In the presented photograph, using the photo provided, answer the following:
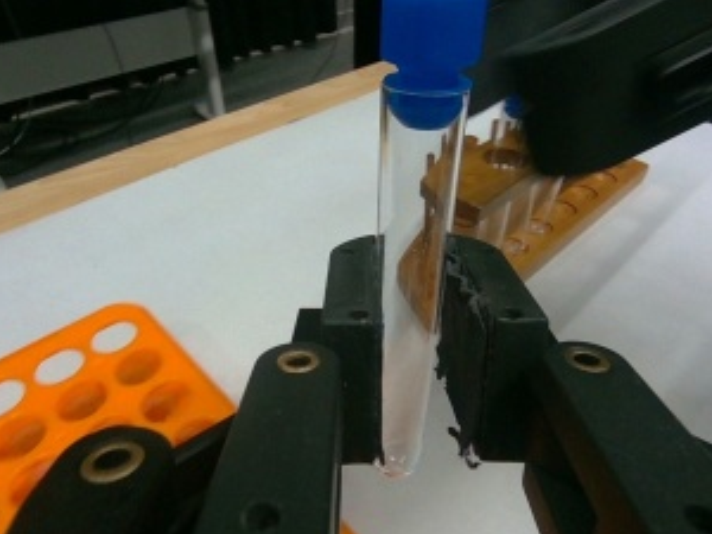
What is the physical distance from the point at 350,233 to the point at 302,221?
0.036m

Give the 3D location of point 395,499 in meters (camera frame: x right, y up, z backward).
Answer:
(0.016, -0.095, -0.211)

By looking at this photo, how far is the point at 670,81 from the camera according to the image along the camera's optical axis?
75 mm

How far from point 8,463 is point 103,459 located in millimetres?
147

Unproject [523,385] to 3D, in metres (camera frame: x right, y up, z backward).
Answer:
(0.025, -0.018, -0.078)

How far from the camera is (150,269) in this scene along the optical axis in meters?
0.322

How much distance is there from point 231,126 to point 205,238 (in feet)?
0.706

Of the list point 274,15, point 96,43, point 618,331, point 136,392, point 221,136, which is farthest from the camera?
point 274,15

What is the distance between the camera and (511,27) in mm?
117

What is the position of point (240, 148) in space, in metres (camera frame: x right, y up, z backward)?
(-0.098, 0.102, -0.442)

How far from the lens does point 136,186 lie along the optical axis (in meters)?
0.395

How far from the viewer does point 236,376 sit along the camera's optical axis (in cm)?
25.9

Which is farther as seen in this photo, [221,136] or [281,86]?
[281,86]

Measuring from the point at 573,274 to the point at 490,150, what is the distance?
108mm

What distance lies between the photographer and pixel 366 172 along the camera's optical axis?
41.2cm

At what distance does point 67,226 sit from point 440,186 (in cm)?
35.2

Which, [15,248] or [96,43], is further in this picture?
[96,43]

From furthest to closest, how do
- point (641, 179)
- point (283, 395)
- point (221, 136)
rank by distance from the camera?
point (221, 136) > point (641, 179) > point (283, 395)

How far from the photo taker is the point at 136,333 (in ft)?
0.732

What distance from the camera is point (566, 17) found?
118mm

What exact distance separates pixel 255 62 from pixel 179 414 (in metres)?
2.452

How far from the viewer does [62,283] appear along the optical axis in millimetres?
312

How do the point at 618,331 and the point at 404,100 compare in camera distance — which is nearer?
the point at 404,100
